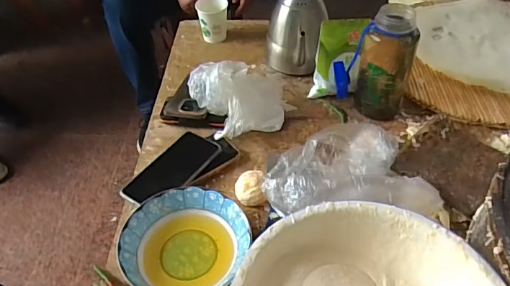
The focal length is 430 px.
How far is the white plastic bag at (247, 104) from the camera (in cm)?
77.8
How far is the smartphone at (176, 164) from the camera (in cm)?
70.2
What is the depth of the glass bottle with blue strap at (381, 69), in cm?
74.0
